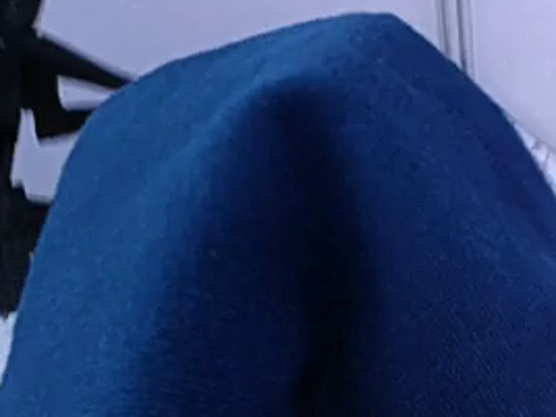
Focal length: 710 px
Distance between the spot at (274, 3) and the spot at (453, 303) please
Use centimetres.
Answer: The spot at (274, 3) and the spot at (453, 303) sit about 66.0 cm from each other.
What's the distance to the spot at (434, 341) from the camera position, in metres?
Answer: Looking through the camera, the spot at (434, 341) is about 0.088 m away.
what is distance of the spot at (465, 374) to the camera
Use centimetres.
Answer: Looking through the camera, the spot at (465, 374) is about 8.9 cm away.
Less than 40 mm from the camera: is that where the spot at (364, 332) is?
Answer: no
